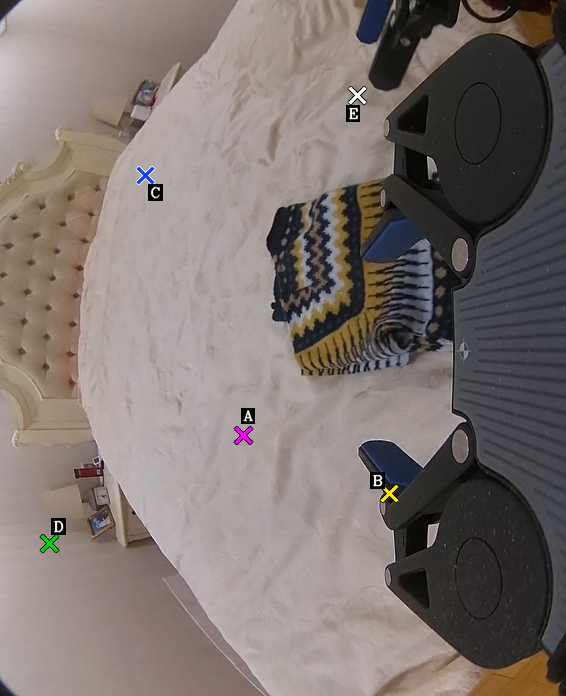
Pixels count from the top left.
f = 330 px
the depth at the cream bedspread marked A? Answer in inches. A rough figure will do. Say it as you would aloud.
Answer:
Sixteen inches
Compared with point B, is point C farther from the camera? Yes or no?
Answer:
Yes
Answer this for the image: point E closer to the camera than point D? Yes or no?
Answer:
Yes
